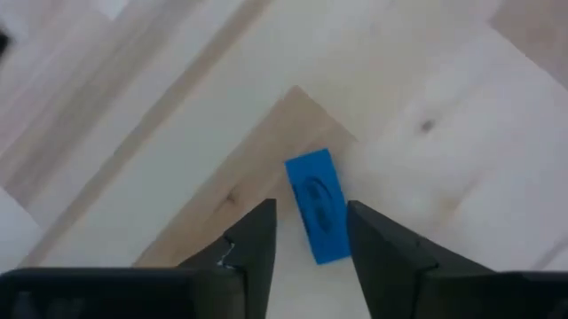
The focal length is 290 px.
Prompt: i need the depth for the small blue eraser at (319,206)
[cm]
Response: 12.4 cm.

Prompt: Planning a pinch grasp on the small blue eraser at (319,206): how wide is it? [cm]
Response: 2.0 cm.

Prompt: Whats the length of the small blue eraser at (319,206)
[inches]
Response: 1.9 in.

